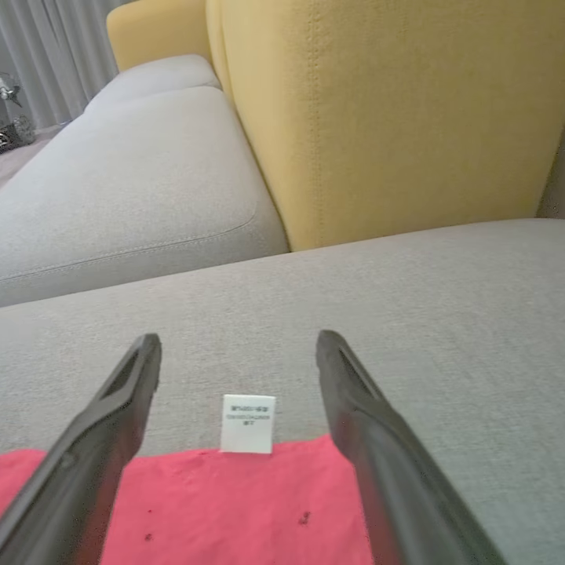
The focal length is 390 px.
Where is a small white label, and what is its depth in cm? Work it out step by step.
Pixel: (247, 424)
Endpoints: (245, 453), (249, 395)
Apparent size = √((249 − 245)² + (453 − 395)²) = 58 px
True size ≈ 3.0 cm
Depth = focal length × true size ÷ apparent size = 390 × 3.0 ÷ 58 = 20.2 cm
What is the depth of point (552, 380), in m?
0.213
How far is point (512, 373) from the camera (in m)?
0.221
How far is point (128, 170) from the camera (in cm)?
68.6
